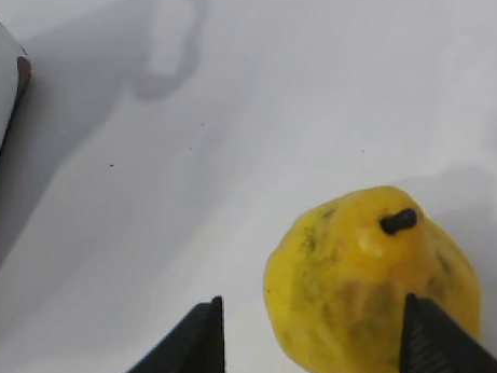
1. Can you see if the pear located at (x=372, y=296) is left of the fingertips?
no
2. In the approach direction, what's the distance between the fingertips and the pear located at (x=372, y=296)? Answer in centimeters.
2.2 centimetres
